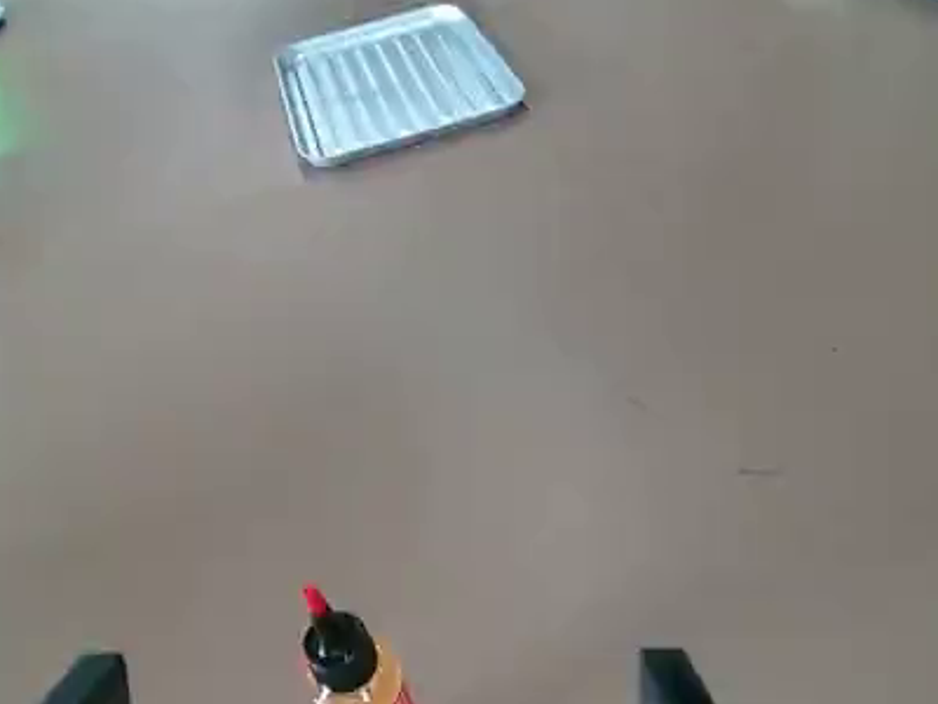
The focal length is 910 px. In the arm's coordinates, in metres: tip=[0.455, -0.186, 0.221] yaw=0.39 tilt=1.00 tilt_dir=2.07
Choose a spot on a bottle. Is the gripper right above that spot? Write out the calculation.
Bottle: pixel (364, 700)
Where the gripper would land: below the image
Gap right in the image ≈ -0.043 m
Gap up in the image ≈ 0.072 m
Image right, in the arm's axes = (cos(yaw), sin(yaw)) = (cos(0.39), sin(0.39)) = (0.925, 0.380)
Image up, in the arm's axes = (-sin(yaw), cos(yaw)) = (-0.380, 0.925)
Move = gap right × image right + gap up × image up = -0.043 × (0.925, 0.380) + 0.072 × (-0.380, 0.925) = (-0.067, 0.050) m
Target = tip + move = (0.455, -0.186) + (-0.067, 0.050) = (0.388, -0.136) m
Distance to move = √((-0.067)² + 0.050²) = 0.084 m
Lined up (within 0.02 m)? 0.084 ≥ 0.02, so no
